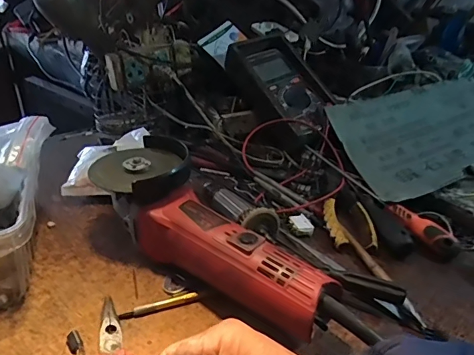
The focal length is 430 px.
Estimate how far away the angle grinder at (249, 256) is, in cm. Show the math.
Edges: (142, 138), (373, 344)
True span ≈ 30.2 cm
Apparent span = sqrt((373 - 142)^2 + (344 - 138)^2) = 310 px
Depth = focal length * true span / apparent span = 430 * 30.2 / 310 = 41.9 cm
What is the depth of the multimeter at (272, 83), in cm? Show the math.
Edges: (234, 42), (312, 138)
True span ≈ 19.5 cm
Apparent span = sqrt((312 - 234)^2 + (138 - 42)^2) = 124 px
Depth = focal length * true span / apparent span = 430 * 19.5 / 124 = 67.6 cm
